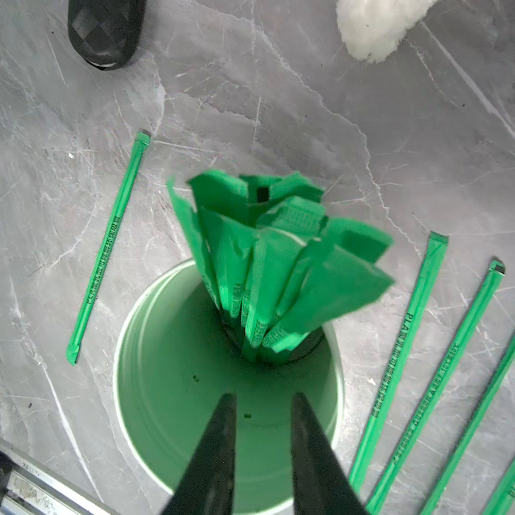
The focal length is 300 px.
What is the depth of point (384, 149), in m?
0.257
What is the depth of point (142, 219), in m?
0.301
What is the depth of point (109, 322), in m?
0.310
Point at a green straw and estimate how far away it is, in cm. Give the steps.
Location: (142, 140)
Opposite edges: (69, 362), (144, 133)
Size in pixels = √((144 - 69)² + (362 - 133)²) = 241 px
Actual size ≈ 23.5 cm
Depth = focal length × actual size / size in pixels = 300 × 23.5 / 241 = 29.3 cm
